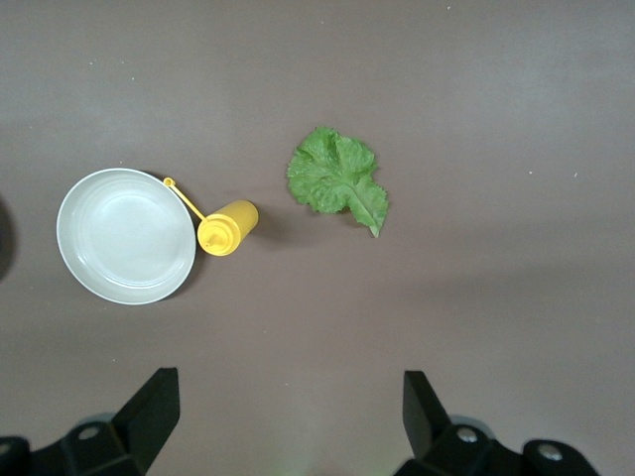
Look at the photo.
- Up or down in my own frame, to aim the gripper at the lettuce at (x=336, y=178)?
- up
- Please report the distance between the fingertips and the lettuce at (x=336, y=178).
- 39.9 centimeters
